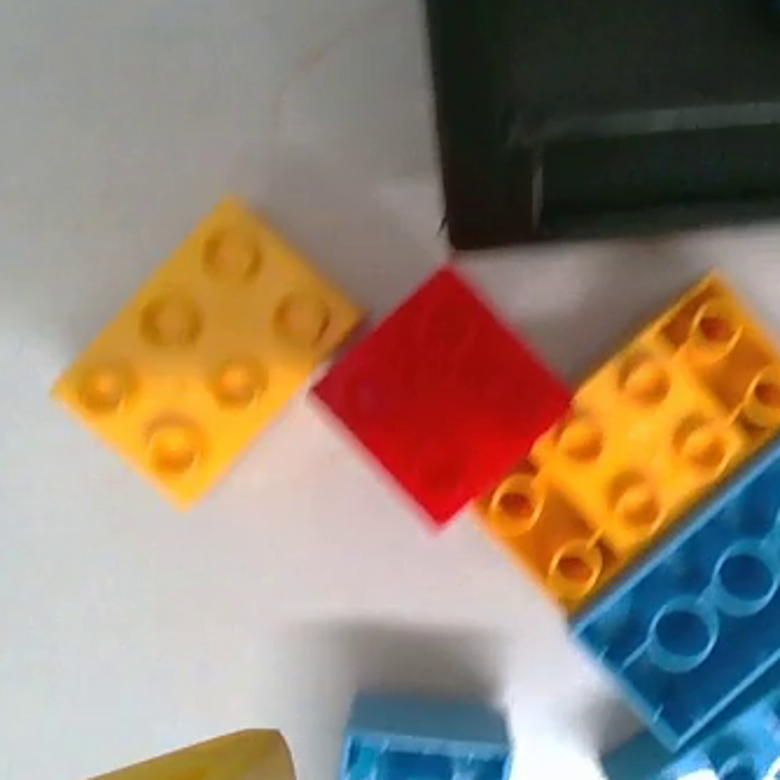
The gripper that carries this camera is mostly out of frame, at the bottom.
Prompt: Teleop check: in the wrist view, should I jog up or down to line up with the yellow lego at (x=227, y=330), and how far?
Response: up: 0.7 inches

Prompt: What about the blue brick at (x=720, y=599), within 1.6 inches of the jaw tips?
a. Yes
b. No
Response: b

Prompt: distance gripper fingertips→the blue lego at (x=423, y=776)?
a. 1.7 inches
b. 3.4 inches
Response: b

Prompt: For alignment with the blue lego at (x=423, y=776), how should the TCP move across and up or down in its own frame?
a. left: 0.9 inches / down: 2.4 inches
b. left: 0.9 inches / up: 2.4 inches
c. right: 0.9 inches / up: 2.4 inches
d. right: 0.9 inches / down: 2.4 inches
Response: a

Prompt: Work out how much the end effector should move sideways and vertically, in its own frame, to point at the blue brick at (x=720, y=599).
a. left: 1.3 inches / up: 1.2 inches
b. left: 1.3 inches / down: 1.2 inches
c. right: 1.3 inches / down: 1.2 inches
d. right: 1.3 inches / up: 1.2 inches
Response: c

